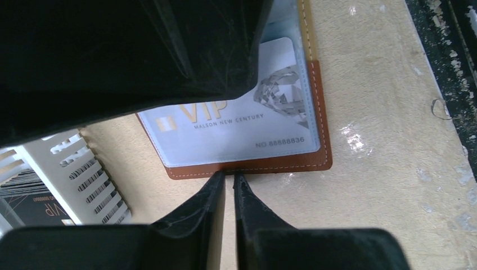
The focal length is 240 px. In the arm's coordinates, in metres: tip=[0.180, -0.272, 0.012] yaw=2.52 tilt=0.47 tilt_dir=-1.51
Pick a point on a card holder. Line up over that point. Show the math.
Card holder: at (253, 165)
Where the gripper would land: (231, 173)
Error right in the picture ~ 0.015 m
Error up in the picture ~ 0.012 m
Picture right, in the arm's axes = (cos(yaw), sin(yaw)) = (cos(2.52), sin(2.52)) = (-0.813, 0.582)
Picture up, in the arm's axes = (-sin(yaw), cos(yaw)) = (-0.582, -0.813)
Move = error right * picture right + error up * picture up = 0.015 * (-0.813, 0.582) + 0.012 * (-0.582, -0.813) = (-0.019, -0.001) m
Goal = tip + move = (0.180, -0.272) + (-0.019, -0.001) = (0.161, -0.273) m
Distance to move = sqrt((-0.019)**2 + (-0.001)**2) = 0.019 m
Already lined up (within 0.02 m)? 0.019 < 0.02, so yes
